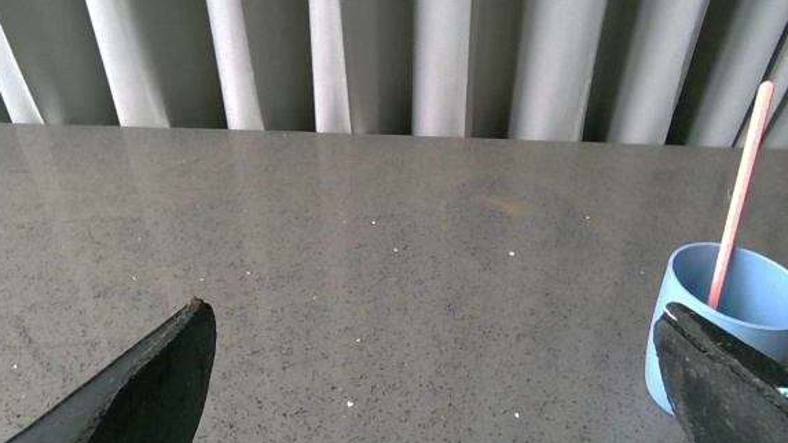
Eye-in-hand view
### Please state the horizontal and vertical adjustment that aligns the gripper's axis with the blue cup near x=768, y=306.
23.8 centimeters right, 16.0 centimeters down

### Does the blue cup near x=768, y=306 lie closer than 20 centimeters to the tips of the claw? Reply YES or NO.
NO

